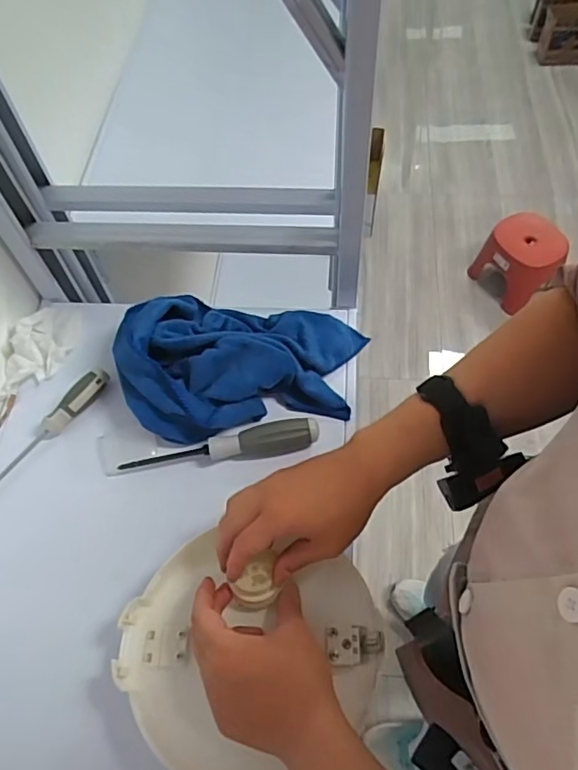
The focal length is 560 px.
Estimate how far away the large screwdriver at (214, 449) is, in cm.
59.0
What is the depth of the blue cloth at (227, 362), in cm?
61.5
